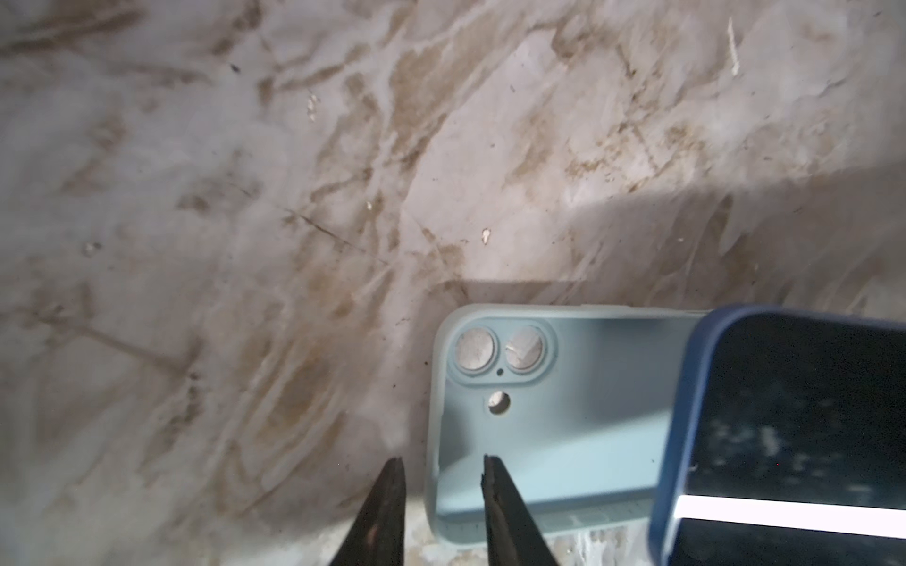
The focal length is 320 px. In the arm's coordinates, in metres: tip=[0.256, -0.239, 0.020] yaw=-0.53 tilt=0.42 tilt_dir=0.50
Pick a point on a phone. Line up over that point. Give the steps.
Phone: pixel (781, 486)
Where the gripper would land: (437, 461)
Gap right in the picture ≈ 0.074 m
Gap up in the picture ≈ 0.011 m, after correcting for the viewing angle (in raw pixels, the point is below the landing spot)
Picture right, in the arm's axes = (cos(yaw), sin(yaw)) = (cos(-0.53), sin(-0.53)) = (0.863, -0.506)
Picture up, in the arm's axes = (-sin(yaw), cos(yaw)) = (0.506, 0.863)
Move = gap right × picture right + gap up × picture up = 0.074 × (0.863, -0.506) + 0.011 × (0.506, 0.863) = (0.069, -0.028) m
Goal = tip + move = (0.256, -0.239) + (0.069, -0.028) = (0.325, -0.267) m
Length of the move = √(0.069² + (-0.028)²) = 0.074 m
Lined up before moving (within 0.02 m)? 0.074 ≥ 0.02, so no
